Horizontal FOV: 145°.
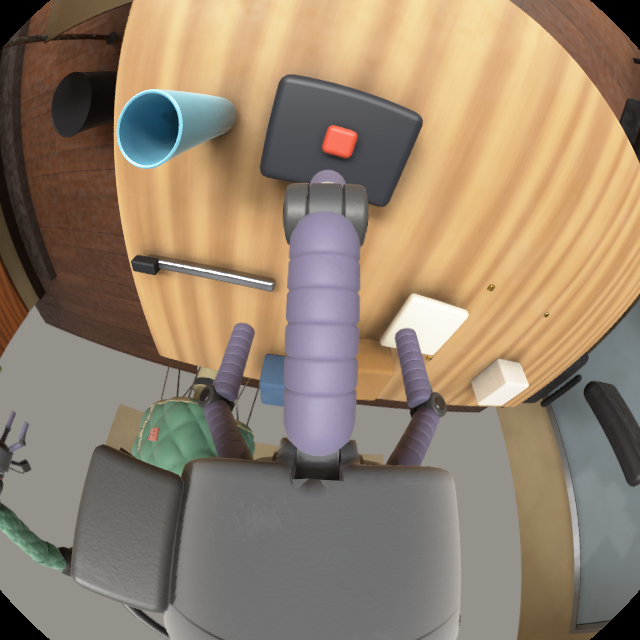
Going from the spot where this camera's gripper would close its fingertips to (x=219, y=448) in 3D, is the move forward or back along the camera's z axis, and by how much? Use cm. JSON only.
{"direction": "back", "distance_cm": 4.1}

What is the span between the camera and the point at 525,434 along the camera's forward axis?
147.0 centimetres

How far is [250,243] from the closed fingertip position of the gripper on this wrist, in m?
0.140

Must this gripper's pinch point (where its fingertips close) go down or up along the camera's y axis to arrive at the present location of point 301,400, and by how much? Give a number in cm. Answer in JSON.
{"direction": "down", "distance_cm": 2.7}

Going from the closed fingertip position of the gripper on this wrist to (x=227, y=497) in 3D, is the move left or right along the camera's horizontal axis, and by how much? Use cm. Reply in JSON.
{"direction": "left", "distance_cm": 2.0}

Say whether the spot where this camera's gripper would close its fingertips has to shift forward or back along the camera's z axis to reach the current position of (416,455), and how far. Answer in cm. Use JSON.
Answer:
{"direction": "back", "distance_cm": 4.5}

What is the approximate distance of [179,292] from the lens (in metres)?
0.284

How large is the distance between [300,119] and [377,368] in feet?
0.878

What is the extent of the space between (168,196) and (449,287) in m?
0.315

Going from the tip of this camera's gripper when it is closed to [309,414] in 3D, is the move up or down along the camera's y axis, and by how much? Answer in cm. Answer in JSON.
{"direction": "down", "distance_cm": 2.9}

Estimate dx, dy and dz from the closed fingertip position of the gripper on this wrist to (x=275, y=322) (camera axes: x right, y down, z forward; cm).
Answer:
(-6.0, 1.7, 18.5)

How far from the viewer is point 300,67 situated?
11.8 centimetres

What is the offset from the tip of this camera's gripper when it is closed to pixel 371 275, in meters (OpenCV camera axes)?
(0.051, -0.033, 0.127)

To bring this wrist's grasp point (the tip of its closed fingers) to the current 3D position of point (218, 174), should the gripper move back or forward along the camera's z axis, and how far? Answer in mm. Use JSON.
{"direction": "forward", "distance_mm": 50}

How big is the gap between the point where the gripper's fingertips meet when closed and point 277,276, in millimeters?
145

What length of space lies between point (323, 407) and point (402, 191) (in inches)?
8.19

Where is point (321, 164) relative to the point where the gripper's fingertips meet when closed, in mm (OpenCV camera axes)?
(-2, -91, 16)

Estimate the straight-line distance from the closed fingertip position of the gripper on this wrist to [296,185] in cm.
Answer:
8.9

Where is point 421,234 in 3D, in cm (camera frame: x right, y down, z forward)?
(9.7, -8.2, 21.9)

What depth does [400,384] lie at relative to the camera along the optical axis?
0.424m
